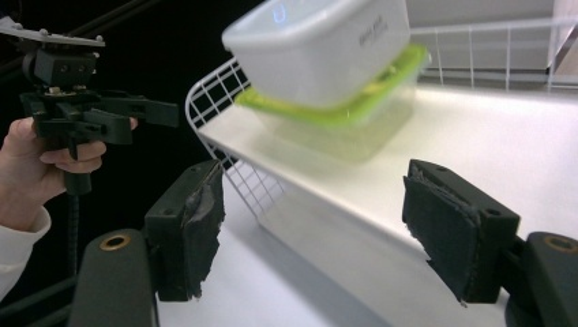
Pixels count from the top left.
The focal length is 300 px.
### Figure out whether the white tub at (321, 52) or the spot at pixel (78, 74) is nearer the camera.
The white tub at (321, 52).

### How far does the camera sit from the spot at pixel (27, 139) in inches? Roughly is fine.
11 inches.

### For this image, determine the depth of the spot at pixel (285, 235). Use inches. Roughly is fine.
18 inches.

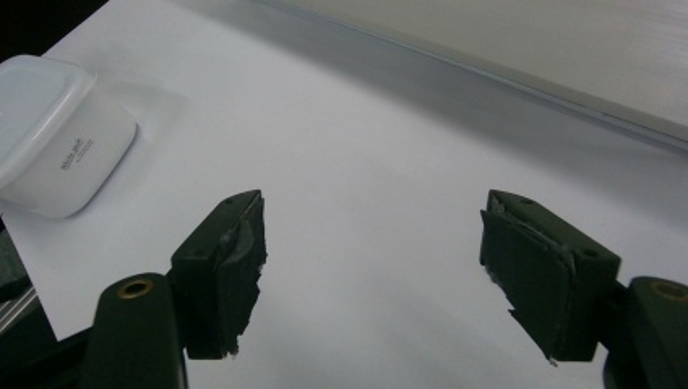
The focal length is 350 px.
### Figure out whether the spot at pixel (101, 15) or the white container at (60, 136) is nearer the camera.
The white container at (60, 136).

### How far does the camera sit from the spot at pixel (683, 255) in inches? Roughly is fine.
6 inches.

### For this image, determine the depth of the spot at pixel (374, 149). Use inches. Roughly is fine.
9 inches.

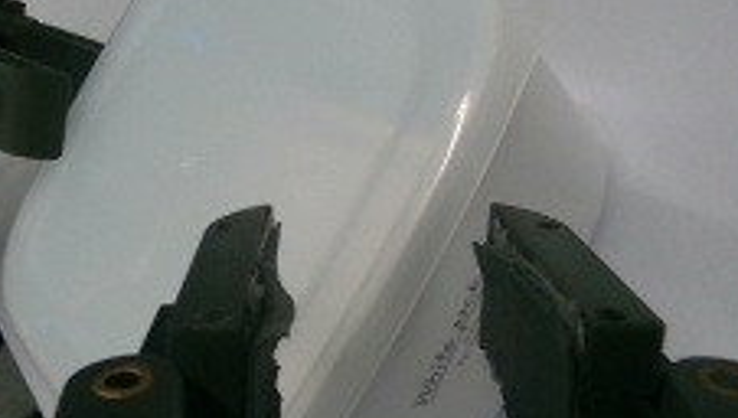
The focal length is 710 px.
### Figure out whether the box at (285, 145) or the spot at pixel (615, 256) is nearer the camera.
The box at (285, 145).

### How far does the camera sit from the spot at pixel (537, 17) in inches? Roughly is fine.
8 inches.

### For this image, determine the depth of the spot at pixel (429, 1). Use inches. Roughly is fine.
5 inches.

